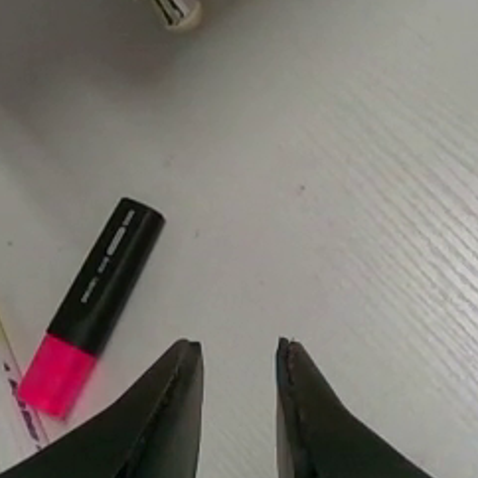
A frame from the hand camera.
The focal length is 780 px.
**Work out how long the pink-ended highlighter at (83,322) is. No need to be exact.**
0.11 meters

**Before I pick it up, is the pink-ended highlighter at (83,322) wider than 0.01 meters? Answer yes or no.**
yes

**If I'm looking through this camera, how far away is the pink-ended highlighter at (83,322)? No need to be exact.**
0.35 meters

